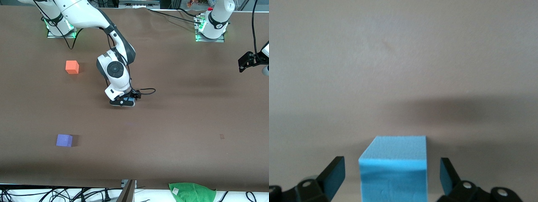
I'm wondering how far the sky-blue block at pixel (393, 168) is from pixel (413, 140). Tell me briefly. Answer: Just about 5.1 cm.
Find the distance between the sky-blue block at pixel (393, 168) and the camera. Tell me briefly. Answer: Somewhere near 13.2 cm.
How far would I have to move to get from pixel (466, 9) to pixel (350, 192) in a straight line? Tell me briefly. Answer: About 25.7 cm.
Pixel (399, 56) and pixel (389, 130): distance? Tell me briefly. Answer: They're about 8.7 cm apart.
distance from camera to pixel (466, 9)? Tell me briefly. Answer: It's about 16.8 cm away.
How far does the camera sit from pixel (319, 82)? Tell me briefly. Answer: Looks like 19.5 cm.
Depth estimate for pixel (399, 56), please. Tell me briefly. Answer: Approximately 18.2 cm.
